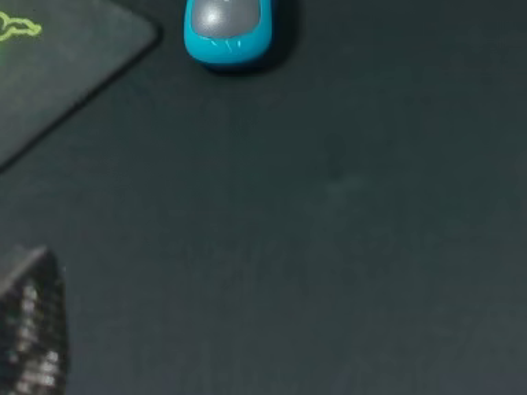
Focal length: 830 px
the mouse sideways correction = left by 6.4 cm
tool tip to the mouse along axis = 38.0 cm
